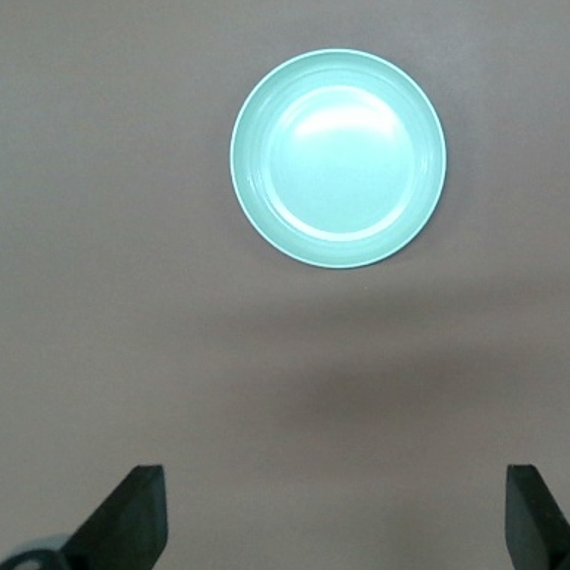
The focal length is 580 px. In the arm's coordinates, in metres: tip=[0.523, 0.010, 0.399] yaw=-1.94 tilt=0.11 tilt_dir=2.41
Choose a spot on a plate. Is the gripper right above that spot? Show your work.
Plate: at (337, 145)
Where the gripper would land: (378, 249)
Offset right in the picture ~ -0.037 m
Offset up in the picture ~ 0.096 m
Picture right, in the arm's axes = (cos(yaw), sin(yaw)) = (cos(-1.94), sin(-1.94)) = (-0.361, -0.933)
Picture up, in the arm's axes = (-sin(yaw), cos(yaw)) = (0.933, -0.361)
Move = offset right * picture right + offset up * picture up = -0.037 * (-0.361, -0.933) + 0.096 * (0.933, -0.361) = (0.103, 0.000) m
Goal = tip + move = (0.523, 0.010) + (0.103, 0.000) = (0.626, 0.010) m
Length of the move = sqrt(0.103**2 + 0.000**2) = 0.103 m
Lined up (within 0.02 m)? 0.103 >= 0.02, so no
